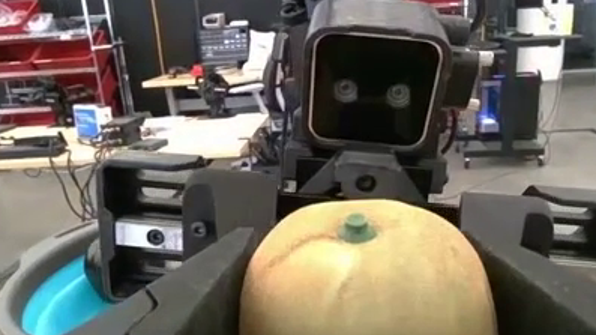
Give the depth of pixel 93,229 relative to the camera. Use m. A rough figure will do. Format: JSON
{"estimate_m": 0.4}
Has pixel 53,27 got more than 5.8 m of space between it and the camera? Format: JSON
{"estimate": false}
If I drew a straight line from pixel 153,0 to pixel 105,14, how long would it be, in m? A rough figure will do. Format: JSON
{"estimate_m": 0.4}
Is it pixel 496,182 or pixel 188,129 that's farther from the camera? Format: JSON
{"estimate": "pixel 496,182"}
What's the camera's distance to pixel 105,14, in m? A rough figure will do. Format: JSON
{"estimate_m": 4.5}
